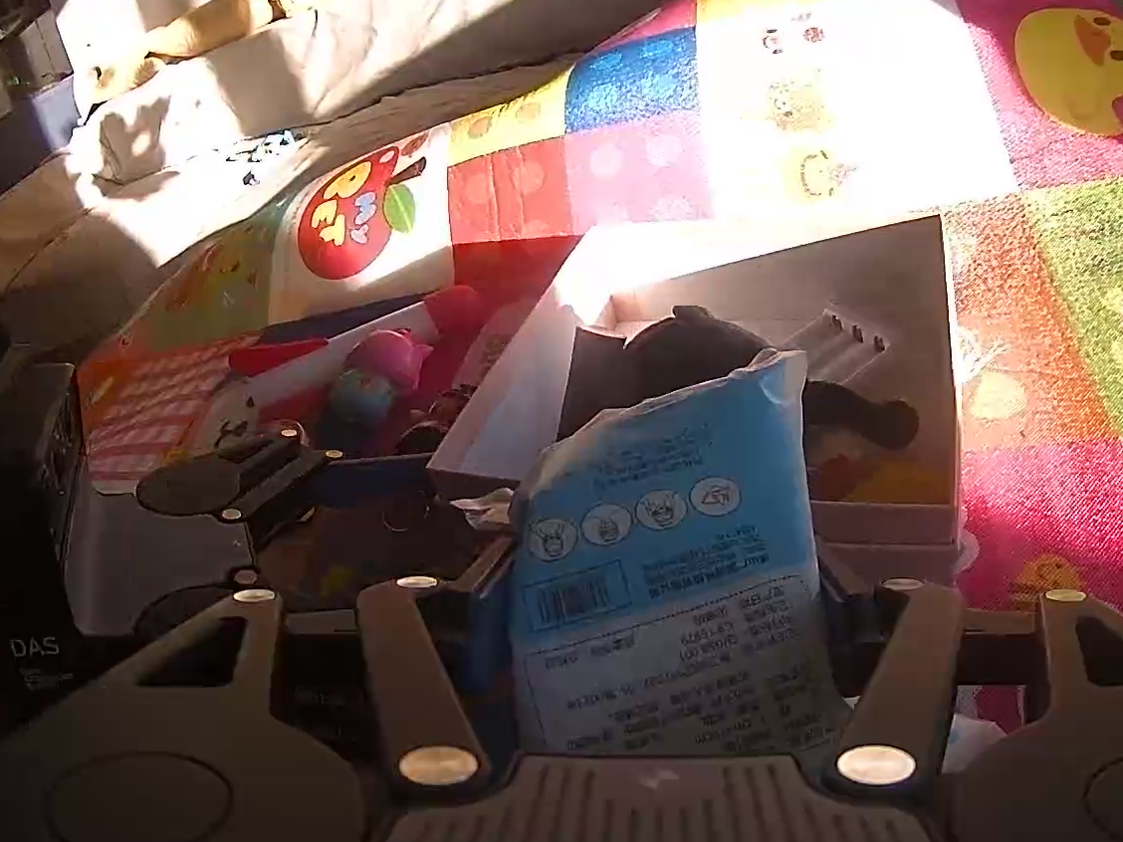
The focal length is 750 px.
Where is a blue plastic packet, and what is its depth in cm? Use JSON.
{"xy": [665, 554], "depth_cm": 11.0}
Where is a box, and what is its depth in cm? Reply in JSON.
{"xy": [858, 296], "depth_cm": 37.6}
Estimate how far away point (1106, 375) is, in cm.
32.3
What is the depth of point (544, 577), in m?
0.109
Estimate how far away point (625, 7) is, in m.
1.346
